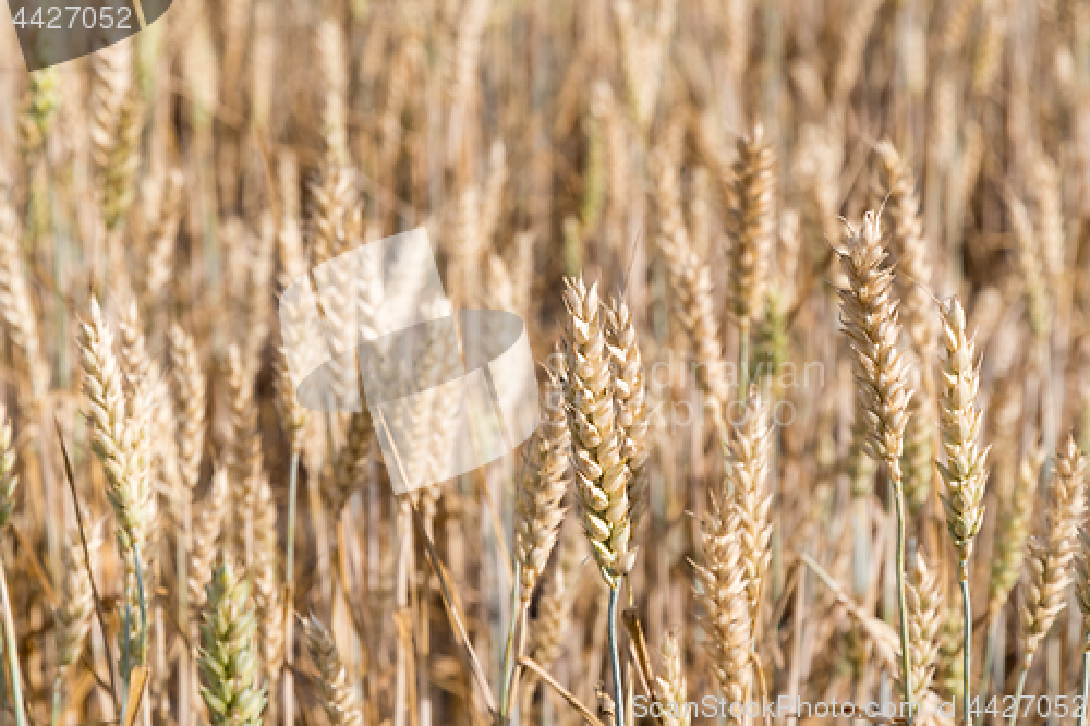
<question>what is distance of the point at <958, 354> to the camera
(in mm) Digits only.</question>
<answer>355</answer>
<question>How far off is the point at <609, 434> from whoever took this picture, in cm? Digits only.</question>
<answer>34.6</answer>
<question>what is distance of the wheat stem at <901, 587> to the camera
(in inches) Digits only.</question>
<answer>14.5</answer>
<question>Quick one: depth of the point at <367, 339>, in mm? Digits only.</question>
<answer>444</answer>
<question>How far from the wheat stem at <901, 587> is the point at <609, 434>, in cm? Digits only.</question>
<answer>10.4</answer>
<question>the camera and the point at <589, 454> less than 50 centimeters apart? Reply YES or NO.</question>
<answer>YES</answer>
